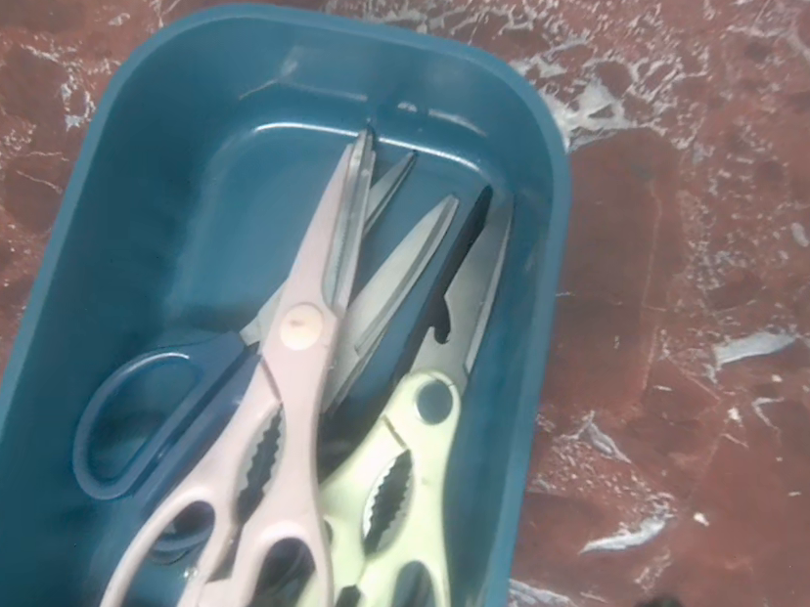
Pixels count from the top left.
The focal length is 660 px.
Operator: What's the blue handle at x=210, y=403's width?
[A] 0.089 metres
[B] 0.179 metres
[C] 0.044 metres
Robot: C
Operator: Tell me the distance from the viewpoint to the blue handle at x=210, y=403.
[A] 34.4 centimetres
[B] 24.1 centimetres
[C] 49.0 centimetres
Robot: B
